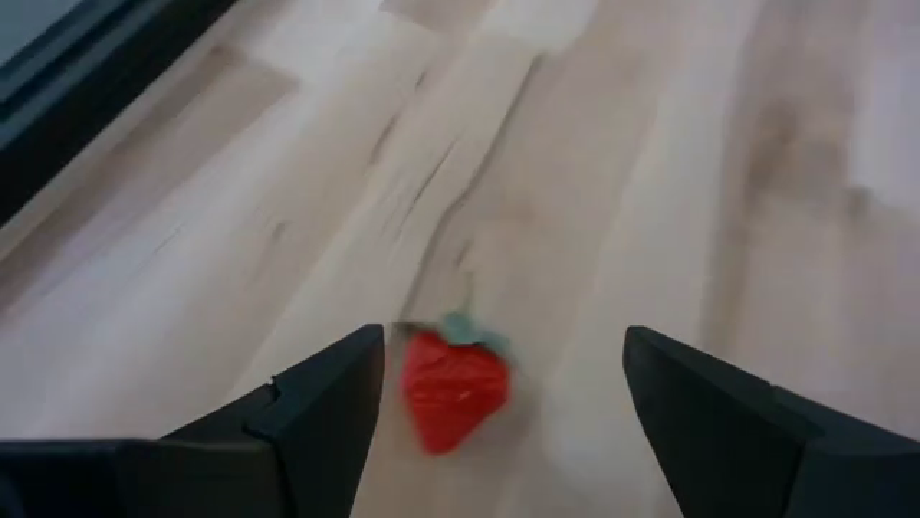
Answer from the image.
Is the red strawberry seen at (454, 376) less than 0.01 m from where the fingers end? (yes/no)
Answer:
No.
